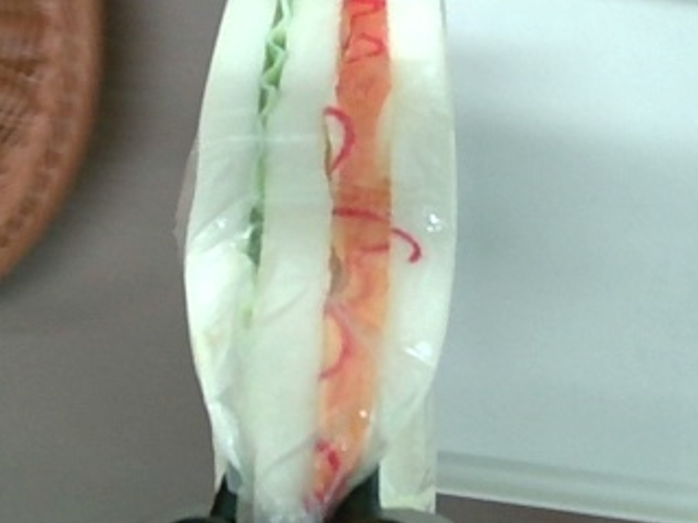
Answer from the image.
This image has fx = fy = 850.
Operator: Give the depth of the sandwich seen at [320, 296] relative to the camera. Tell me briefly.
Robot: The depth of the sandwich seen at [320, 296] is 5.5 inches.
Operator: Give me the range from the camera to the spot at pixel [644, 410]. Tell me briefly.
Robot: The depth of the spot at pixel [644, 410] is 17.0 inches.
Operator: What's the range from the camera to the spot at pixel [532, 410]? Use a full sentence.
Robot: The image puts the spot at pixel [532, 410] at a depth of 17.2 inches.
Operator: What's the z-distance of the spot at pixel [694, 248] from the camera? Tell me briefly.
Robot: The spot at pixel [694, 248] sits 15.7 inches from the camera.
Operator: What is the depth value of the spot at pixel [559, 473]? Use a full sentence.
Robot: The spot at pixel [559, 473] appears at a camera distance of 17.7 inches.
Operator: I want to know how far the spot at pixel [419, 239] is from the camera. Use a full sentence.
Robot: The scene depth at the spot at pixel [419, 239] is 5.7 inches.
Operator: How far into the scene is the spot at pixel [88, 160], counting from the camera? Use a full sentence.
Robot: In camera coordinates, the spot at pixel [88, 160] has a depth of 16.2 inches.
